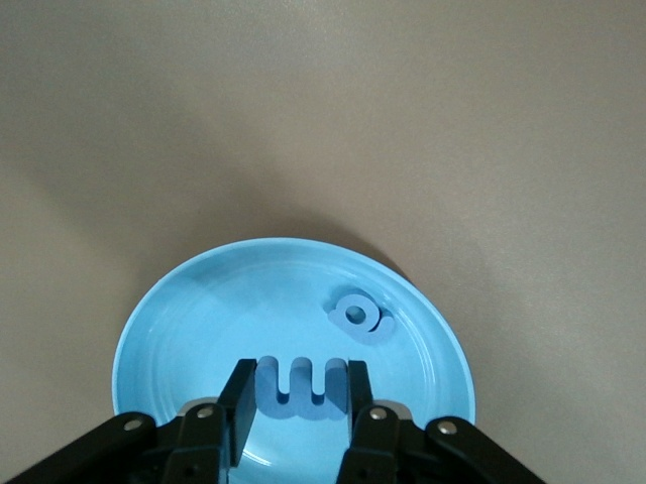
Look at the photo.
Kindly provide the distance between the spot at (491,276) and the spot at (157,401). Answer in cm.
20.4 cm or so.
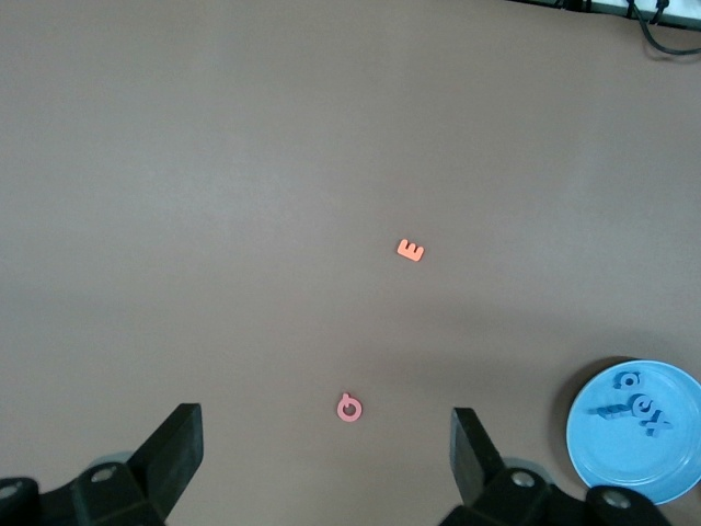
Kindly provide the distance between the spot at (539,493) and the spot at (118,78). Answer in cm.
66.3 cm or so.
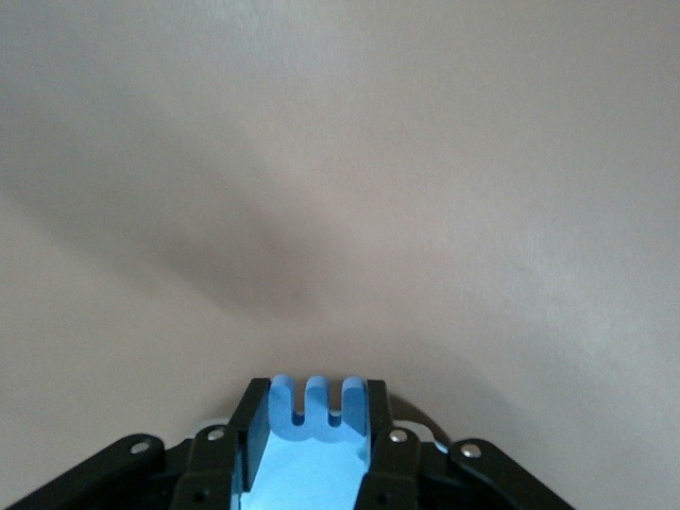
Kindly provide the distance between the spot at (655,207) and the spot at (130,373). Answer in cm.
29.8 cm or so.
